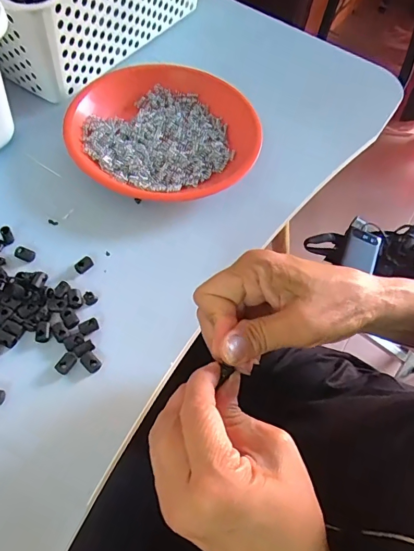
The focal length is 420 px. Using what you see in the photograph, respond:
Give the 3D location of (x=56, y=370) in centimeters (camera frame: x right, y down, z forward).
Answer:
(-11.2, 7.1, 30.8)

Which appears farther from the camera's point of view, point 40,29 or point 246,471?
point 40,29

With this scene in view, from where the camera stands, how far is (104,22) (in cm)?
43.6

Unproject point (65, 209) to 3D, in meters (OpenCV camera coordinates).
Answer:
(-0.133, -0.063, 0.393)

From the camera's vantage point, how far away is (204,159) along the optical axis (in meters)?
0.430

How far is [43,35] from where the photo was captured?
38.7 cm

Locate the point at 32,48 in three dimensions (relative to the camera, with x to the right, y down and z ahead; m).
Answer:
(-0.167, -0.218, 0.400)

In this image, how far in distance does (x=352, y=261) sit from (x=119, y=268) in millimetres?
629

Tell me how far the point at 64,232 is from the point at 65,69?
0.182 m

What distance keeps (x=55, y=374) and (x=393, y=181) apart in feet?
4.775

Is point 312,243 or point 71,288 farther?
point 312,243

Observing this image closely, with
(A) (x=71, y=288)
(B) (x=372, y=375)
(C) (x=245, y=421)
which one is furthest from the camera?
(B) (x=372, y=375)

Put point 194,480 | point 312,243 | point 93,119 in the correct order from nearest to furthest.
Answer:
point 194,480 → point 93,119 → point 312,243

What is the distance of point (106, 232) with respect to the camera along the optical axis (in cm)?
38.6

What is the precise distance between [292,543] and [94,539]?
0.311 m

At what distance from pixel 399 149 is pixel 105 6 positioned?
1294 mm

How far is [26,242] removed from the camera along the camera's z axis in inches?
14.41

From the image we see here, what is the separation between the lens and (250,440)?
0.232 metres

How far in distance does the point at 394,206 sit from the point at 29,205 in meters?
1.409

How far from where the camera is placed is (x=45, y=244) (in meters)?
0.369

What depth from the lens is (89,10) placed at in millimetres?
411

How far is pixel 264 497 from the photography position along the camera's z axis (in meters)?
0.195
